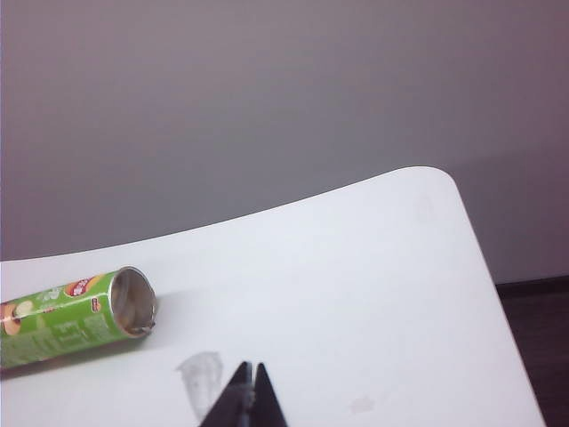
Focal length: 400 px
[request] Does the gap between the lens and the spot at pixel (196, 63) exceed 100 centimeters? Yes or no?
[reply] No.
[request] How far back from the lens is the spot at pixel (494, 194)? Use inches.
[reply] 33.9 inches.
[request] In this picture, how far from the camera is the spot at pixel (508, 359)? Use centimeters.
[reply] 28.1 centimeters.
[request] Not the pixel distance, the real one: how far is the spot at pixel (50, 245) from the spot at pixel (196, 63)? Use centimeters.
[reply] 70.8 centimeters.
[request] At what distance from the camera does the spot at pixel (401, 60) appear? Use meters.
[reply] 0.690 meters.
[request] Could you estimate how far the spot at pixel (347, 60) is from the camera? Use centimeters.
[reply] 69.8 centimeters.
